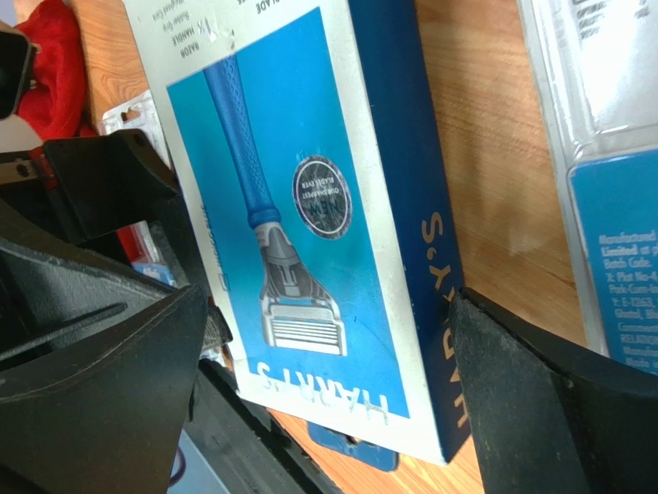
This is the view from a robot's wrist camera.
In this image, the surface at (187,256) is behind the surface at (325,182) by roughly 97 millimeters.
In this image, the surface at (465,229) is behind the surface at (485,379) by roughly 46 millimeters.
In this image, the surface at (28,310) is behind the surface at (309,68) by roughly 38 millimeters.
The camera sees the surface at (169,101) at a depth of 171 millimeters.
